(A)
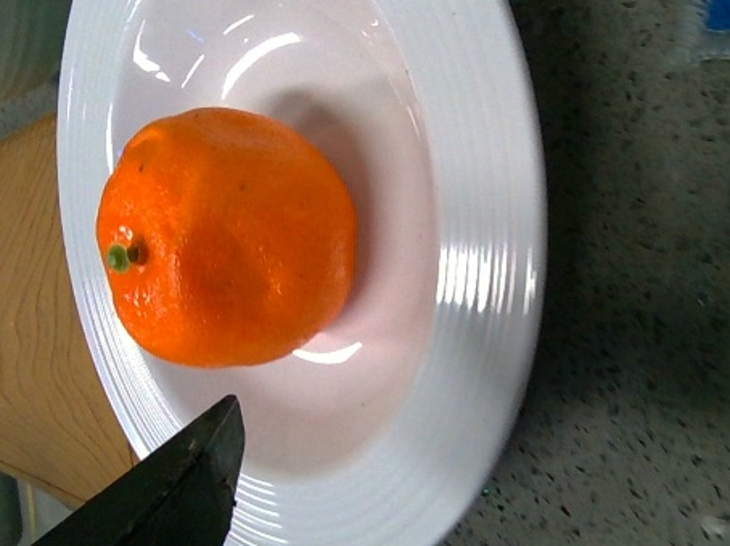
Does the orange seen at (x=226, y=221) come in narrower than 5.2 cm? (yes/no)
No.
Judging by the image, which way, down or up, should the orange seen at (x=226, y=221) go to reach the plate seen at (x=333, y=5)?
up
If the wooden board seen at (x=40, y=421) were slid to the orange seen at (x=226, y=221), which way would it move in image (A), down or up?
up
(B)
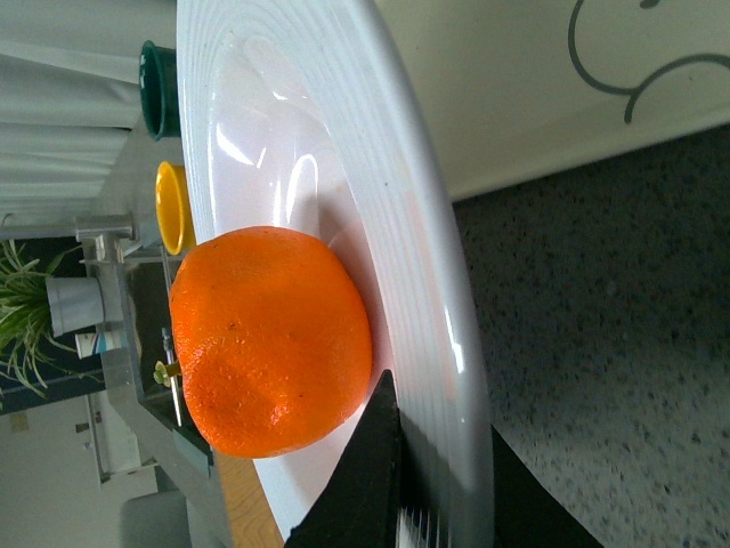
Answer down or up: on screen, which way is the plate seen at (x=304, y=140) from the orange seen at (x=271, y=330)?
up
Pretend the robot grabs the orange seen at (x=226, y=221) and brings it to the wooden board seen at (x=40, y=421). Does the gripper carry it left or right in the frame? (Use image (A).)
left
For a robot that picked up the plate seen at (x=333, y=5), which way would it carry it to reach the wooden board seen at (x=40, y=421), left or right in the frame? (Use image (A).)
left
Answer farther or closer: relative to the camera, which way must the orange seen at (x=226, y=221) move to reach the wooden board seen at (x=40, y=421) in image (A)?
farther
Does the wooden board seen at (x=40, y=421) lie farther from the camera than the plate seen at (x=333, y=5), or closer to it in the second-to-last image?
farther
